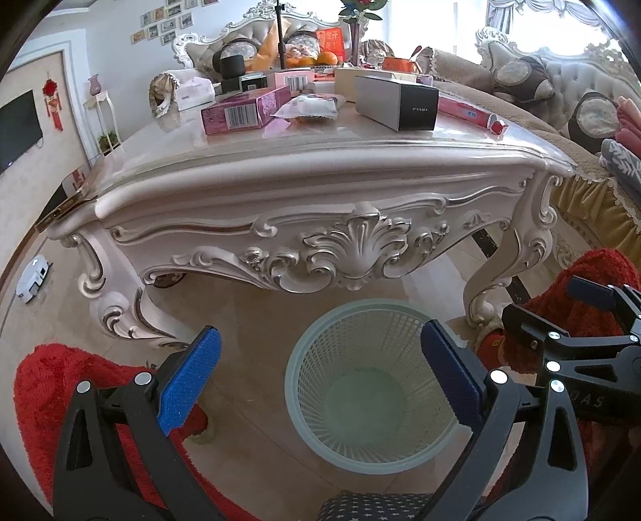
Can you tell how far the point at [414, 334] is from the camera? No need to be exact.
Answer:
roughly 367 mm
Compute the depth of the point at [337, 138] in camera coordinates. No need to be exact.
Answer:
roughly 167 mm
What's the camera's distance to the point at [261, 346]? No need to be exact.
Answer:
roughly 561 mm
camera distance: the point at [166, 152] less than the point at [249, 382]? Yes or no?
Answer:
yes
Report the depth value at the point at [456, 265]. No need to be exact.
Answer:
roughly 702 mm
